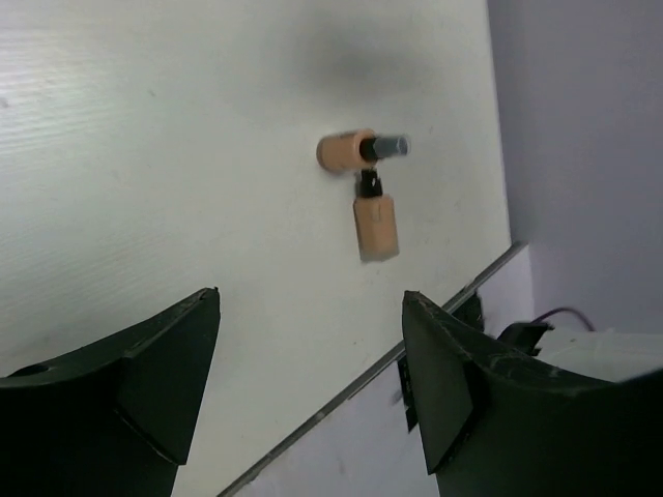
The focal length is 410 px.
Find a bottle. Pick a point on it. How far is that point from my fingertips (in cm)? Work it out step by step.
Where the fingertips would meet: pixel (309, 298), depth ≈ 14.9 cm
Bottle: pixel (374, 206), depth ≈ 42.6 cm
Forward = object depth - fingertip depth = 42.6 - 14.9 = 27.7 cm
Right of the fingertips ≈ 5.8 cm
Down from the fingertips ≈ -6.5 cm
Total distance = √(forward² + right² + down²) = √(27.7² + 5.8² + (-6.5)²) = 29.0 cm
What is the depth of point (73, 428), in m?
0.065
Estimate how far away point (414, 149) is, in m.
0.504
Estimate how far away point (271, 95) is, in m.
0.362
